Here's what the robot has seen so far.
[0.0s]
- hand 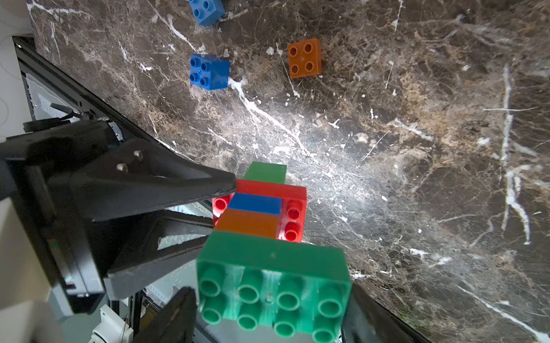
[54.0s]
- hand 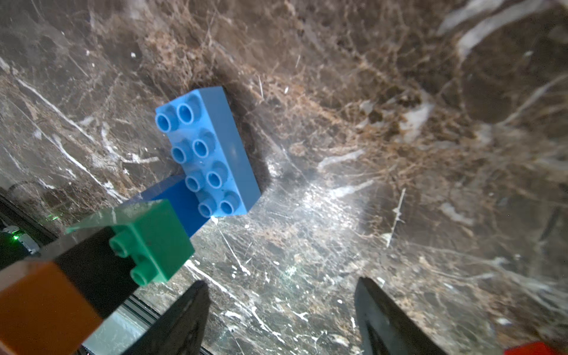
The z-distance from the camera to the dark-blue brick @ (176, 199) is 4.5 inches.
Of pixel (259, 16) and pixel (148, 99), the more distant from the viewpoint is pixel (148, 99).
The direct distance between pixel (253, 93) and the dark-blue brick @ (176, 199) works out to 2.8 inches.
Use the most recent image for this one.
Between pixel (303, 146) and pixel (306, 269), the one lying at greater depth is pixel (306, 269).
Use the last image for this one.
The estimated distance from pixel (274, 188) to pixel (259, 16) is 3.2 inches.
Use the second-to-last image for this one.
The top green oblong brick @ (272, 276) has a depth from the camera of 3.3 inches.
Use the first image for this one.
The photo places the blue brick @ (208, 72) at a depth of 10.2 inches.
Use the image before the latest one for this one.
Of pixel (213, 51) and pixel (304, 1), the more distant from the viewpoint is pixel (213, 51).
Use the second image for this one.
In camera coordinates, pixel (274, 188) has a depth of 4.8 inches.
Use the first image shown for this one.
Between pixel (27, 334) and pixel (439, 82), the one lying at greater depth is pixel (439, 82).
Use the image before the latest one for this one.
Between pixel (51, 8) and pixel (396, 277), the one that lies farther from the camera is pixel (51, 8).
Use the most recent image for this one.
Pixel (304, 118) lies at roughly 3.9 inches from the camera.
